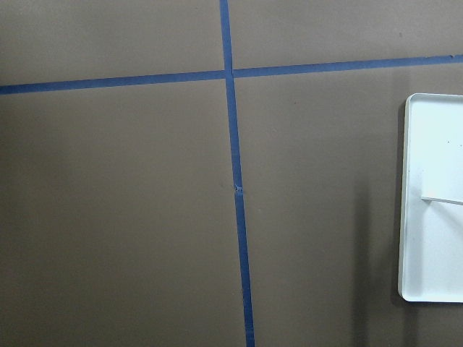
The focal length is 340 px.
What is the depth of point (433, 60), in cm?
39.7
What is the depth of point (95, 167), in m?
0.383
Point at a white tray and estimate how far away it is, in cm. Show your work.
Pixel: (431, 223)
Edge pixels: (430, 94), (430, 301)
Size in the image = 301 - 94 = 207 px
True size ≈ 24.3 cm
Distance = focal length × true size / size in the image = 340 × 24.3 / 207 = 39.9 cm
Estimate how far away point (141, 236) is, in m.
0.385
